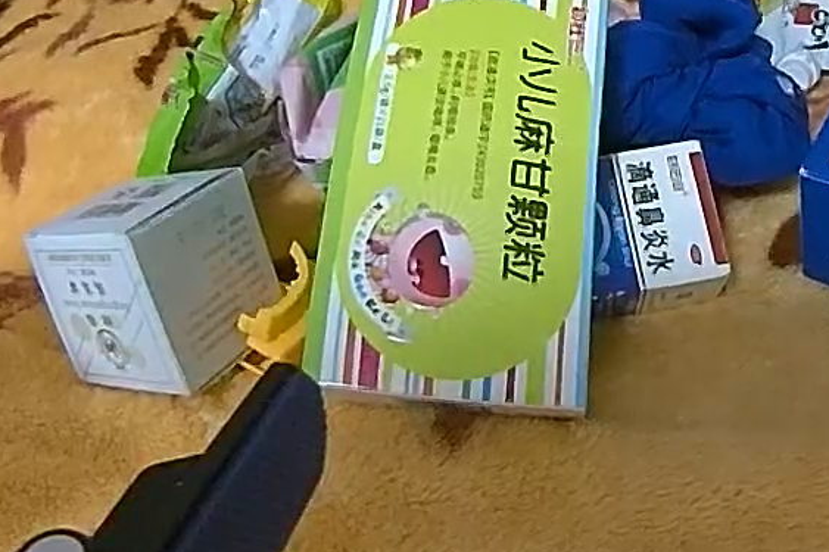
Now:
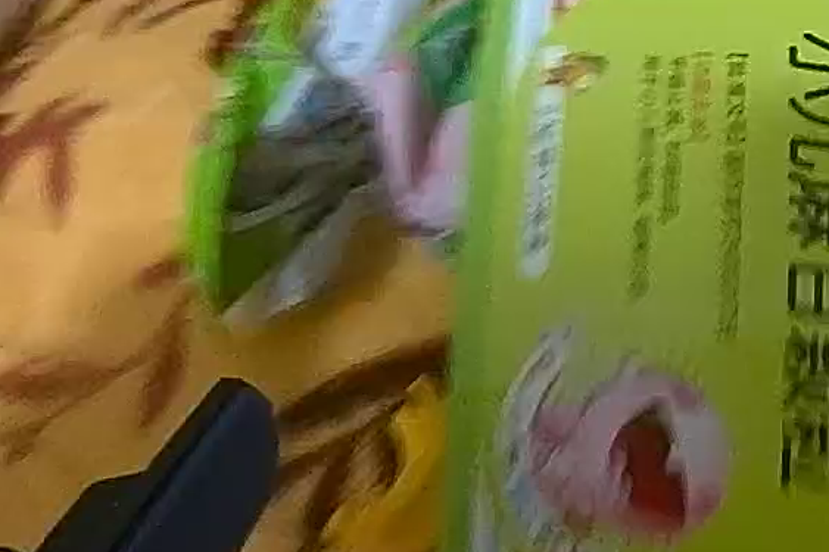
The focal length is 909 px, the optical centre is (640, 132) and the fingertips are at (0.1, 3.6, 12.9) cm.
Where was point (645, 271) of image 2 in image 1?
[434, 162]
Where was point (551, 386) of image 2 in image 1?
[379, 221]
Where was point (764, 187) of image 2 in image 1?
[502, 121]
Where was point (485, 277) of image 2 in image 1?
[346, 164]
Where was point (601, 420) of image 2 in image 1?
[405, 239]
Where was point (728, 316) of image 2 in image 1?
[477, 186]
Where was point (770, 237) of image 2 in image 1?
[504, 147]
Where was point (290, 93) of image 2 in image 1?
[219, 81]
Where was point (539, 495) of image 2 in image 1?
[368, 281]
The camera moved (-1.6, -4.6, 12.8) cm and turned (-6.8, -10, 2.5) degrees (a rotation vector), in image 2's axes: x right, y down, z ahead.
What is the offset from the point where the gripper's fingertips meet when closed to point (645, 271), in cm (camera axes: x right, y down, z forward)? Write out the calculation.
In image 1: (434, 162)
Lens distortion: small
With the camera's turn undone = (434, 162) rotated by (6.8, 10, -2.5) degrees = (595, 60)
Shift in y = 60 - 271 = -211 px
Pixels from centre = 60 - 132 = -72 px
Depth = (focal length * move down - pixels from centre * move ahead) / shift = (909 * (-4.6) - (-72) * 12.8) / (-211) = (-4181.4 - (-921.6)) / (-211) = -3259.8 / (-211) = 15.4 cm
Right of the camera = (x - centre x) * depth / focal length = (645 - 640) * 15.4 / 909 = 0.1 cm
Down from the camera = (y - centre y) * depth / focal length = (271 - 132) * 15.4 / 909 = 2.4 cm
Offset = (right, down, depth) - fingertips = (0.1, 2.4, 15.4) - (0.1, 3.6, 12.9) = (0.0, -1.2, 2.5) cm
Would the fingertips close on that exact spot? no
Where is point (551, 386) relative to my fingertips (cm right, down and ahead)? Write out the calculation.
In image 1: (379, 221)
Lens distortion: small
With the camera's turn undone = (379, 221) rotated by (6.8, 10, -2.5) degrees = (547, 119)
Shift in y = 119 - 386 = -267 px
Pixels from centre = 119 - 132 = -13 px
Depth = (focal length * move down - pixels from centre * move ahead) / shift = (909 * (-4.6) - (-13) * 12.8) / (-267) = (-4181.4 - (-166.4)) / (-267) = -4015 / (-267) = 15.0 cm
Right of the camera = (x - centre x) * depth / focal length = (551 - 640) * 15.0 / 909 = -1.5 cm
Down from the camera = (y - centre y) * depth / focal length = (386 - 132) * 15.0 / 909 = 4.2 cm
Offset = (right, down, depth) - fingertips = (-1.5, 4.2, 15.0) - (0.1, 3.6, 12.9) = (-1.6, 0.6, 2.1) cm
Would the fingertips close on that exact spot? no
